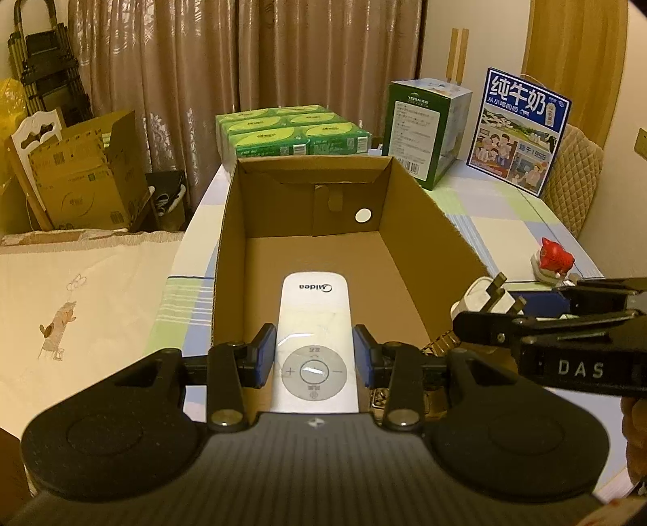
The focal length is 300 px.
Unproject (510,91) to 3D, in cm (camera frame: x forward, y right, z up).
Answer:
(53.1, 46.5, 39.7)

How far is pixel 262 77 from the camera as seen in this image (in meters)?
1.26

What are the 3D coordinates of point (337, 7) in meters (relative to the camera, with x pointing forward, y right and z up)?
(1.046, 0.098, 1.160)

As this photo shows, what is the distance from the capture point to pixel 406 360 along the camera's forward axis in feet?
0.29

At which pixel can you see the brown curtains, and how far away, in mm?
[243, 61], 1160 mm

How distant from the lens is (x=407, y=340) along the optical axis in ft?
1.05

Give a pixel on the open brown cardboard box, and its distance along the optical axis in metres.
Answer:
[429, 219], 0.312 metres

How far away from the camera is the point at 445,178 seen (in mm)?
641

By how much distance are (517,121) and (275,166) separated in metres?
0.61

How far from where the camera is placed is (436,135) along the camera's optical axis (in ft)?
1.69

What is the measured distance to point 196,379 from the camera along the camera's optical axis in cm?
8.9

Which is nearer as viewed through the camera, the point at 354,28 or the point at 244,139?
the point at 244,139

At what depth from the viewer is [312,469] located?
46 millimetres

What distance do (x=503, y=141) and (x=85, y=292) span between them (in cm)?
119.6

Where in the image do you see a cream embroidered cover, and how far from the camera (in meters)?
[81,295], 0.664 meters

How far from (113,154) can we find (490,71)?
1141 mm

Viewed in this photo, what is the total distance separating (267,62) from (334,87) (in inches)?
13.67

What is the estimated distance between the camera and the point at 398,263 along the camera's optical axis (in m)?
0.40

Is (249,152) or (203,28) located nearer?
(249,152)

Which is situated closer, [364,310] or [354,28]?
[364,310]
